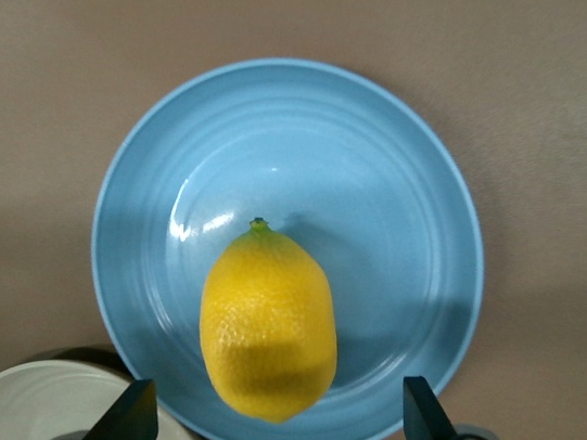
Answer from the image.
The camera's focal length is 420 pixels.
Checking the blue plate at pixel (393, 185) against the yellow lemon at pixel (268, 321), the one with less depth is the yellow lemon.
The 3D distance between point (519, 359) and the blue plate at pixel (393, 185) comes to 10.9 cm.
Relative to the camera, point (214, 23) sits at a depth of 22.7 cm.
